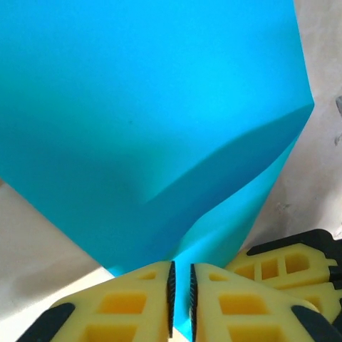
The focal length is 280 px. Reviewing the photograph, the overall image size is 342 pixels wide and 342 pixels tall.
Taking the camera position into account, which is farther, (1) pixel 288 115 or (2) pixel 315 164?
(2) pixel 315 164

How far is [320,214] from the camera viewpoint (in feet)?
0.555

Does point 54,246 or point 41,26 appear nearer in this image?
point 41,26

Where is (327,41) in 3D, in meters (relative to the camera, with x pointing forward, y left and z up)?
(0.120, -0.069, 0.057)

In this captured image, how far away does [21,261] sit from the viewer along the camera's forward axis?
84 millimetres

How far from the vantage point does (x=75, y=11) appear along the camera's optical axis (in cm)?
7.0

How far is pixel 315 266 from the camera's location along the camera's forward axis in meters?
0.110

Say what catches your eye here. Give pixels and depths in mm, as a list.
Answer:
- sheet (136, 107): 87 mm

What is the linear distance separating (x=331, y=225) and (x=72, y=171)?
17.1 centimetres

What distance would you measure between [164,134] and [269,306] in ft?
0.194

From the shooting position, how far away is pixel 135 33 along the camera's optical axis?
3.10 inches

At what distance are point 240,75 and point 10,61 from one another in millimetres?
73

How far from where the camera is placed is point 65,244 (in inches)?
3.52

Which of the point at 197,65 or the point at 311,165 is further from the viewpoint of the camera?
the point at 311,165

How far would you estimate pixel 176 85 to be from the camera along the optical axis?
0.091 m

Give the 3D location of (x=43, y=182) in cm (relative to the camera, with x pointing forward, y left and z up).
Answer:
(8.0, 3.6, -0.3)

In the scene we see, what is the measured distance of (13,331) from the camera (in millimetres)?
90
